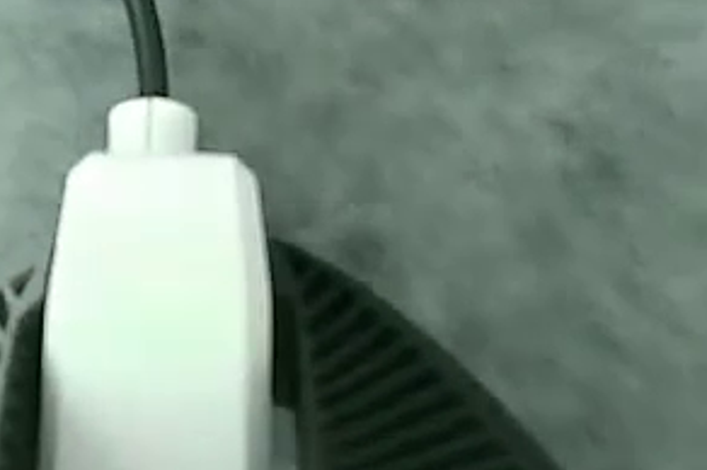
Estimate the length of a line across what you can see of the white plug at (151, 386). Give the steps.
True span ≈ 2.1 cm
Edge pixels: (45, 381), (270, 392)
Span in pixels = √((270 - 45)² + (392 - 381)²) = 225 px
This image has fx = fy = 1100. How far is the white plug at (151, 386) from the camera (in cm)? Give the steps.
Depth = focal length · true span / span in pixels = 1100 · 2.1 / 225 = 10.3 cm
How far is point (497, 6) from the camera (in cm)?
13.3
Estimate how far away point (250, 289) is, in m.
0.102
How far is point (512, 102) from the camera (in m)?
0.132
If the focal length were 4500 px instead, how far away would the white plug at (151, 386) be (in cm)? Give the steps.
Depth = focal length · true span / span in pixels = 4500 · 2.1 / 225 = 42.0 cm
